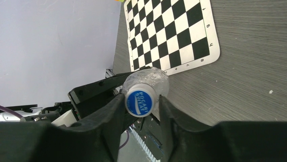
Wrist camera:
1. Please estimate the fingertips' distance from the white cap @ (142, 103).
~1.3 centimetres.
